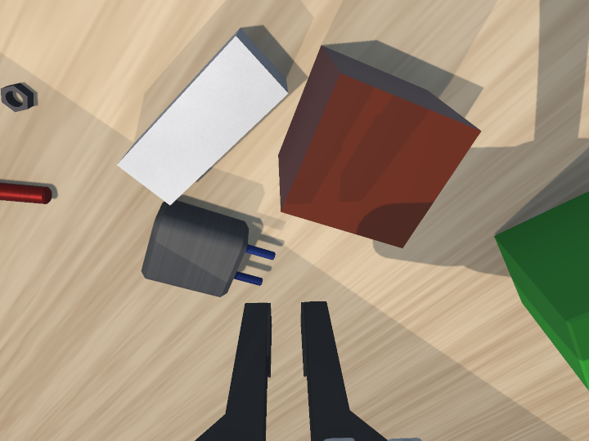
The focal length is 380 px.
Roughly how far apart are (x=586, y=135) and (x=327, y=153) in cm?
14.1

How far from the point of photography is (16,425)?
288 millimetres

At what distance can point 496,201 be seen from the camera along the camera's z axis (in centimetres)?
19.9

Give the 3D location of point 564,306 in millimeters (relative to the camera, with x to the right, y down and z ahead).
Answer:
(116, 37, 163)

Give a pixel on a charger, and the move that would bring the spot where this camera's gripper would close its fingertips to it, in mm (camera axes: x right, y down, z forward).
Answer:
(198,249), offset (-42, -17, 54)

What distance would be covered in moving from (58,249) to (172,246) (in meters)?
0.073

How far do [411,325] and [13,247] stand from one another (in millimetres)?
236

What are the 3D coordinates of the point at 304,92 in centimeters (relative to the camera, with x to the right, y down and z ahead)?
(0.4, -5.3, 15.7)

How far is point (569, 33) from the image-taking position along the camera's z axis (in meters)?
0.155

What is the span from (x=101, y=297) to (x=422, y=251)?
7.35 inches

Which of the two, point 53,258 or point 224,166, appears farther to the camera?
point 53,258

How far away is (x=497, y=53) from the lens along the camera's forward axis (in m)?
0.158

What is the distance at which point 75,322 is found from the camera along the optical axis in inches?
9.10

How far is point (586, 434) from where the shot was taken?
34.2cm

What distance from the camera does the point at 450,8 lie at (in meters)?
0.148

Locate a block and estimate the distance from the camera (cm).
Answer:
(368, 150), 12.4 cm

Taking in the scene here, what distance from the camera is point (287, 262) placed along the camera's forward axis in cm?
21.4

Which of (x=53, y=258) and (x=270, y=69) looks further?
(x=53, y=258)

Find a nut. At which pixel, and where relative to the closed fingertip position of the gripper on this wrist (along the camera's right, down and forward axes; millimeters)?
(12, 101), offset (-113, -79, 33)

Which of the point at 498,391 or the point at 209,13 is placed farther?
the point at 498,391
